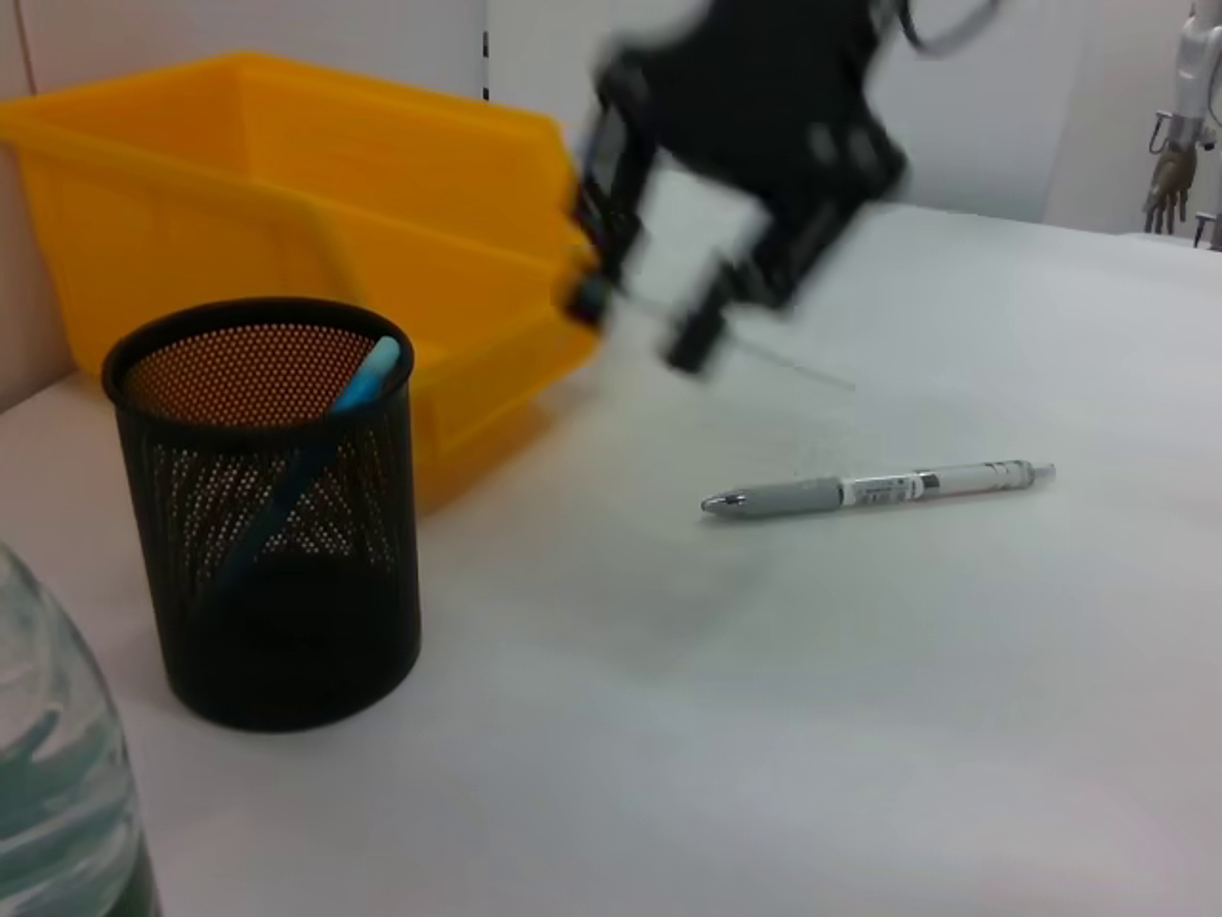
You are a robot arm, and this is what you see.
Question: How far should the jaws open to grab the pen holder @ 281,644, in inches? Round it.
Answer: 3 inches

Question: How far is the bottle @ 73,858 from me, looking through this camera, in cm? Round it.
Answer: 19 centimeters

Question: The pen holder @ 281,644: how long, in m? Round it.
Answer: 0.13 meters

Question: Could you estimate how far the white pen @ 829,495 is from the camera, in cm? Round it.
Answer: 46 centimeters

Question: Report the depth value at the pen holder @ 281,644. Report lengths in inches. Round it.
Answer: 13 inches

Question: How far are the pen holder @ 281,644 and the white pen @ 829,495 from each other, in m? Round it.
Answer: 0.22 meters

